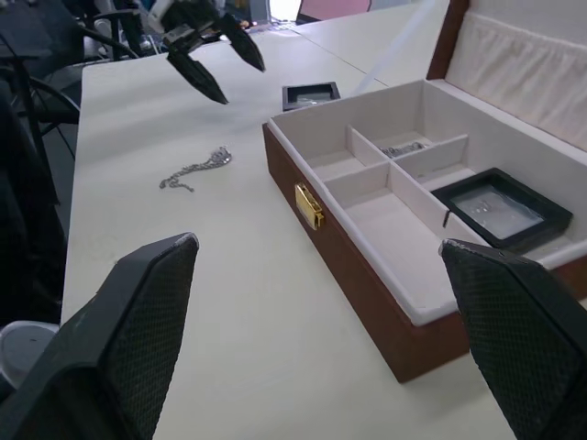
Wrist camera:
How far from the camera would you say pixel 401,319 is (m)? 0.167 meters.
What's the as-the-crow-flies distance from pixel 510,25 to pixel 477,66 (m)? 0.040 meters.
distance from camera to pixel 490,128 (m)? 0.292 meters.
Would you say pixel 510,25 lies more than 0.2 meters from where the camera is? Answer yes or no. Yes.
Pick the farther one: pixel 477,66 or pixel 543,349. Pixel 477,66.
